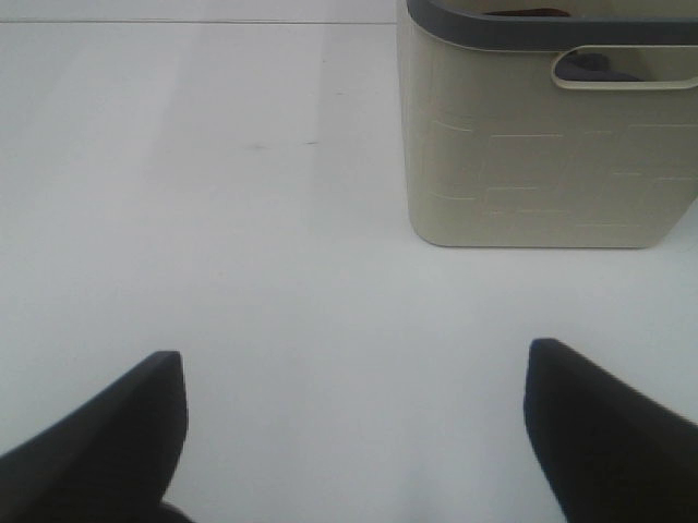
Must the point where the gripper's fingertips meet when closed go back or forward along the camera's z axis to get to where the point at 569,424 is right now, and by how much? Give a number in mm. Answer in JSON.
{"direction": "back", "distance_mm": 20}

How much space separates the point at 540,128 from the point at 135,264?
33.2 centimetres

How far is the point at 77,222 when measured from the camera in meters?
0.489

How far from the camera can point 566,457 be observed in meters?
0.103

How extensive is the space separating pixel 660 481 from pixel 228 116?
22.35 inches

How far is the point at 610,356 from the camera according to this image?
402 mm

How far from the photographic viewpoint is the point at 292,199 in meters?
0.506

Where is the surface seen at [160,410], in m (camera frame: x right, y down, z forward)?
(-0.036, 0.032, 0.105)

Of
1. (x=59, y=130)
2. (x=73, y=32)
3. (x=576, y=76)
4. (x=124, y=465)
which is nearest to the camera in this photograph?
(x=124, y=465)

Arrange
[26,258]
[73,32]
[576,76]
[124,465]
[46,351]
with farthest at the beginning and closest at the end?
[73,32] → [26,258] → [46,351] → [576,76] → [124,465]

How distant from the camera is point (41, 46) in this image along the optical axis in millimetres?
679

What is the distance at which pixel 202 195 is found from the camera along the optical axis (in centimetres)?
51.1

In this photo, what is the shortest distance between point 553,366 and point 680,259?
425 mm

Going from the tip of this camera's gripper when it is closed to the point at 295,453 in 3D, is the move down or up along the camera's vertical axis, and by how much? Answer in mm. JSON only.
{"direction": "down", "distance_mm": 106}

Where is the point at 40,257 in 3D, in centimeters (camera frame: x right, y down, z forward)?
(-26.0, 1.3, 46.4)

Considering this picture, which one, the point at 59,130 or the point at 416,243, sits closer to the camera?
the point at 416,243

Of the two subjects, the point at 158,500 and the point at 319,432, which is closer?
the point at 158,500

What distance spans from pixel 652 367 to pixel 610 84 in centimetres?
20.6

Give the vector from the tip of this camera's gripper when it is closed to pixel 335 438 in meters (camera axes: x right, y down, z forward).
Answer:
(-0.009, 0.099, 0.243)

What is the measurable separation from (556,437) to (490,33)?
24.3 cm

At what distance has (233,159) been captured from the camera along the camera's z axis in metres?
0.543

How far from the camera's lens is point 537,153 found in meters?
0.370

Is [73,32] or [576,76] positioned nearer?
[576,76]

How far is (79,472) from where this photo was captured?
76mm

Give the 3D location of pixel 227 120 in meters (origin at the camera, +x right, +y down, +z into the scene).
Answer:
(-0.130, -0.131, 0.584)

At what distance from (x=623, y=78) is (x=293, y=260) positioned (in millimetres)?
276

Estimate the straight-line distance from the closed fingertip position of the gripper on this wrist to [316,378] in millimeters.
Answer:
279
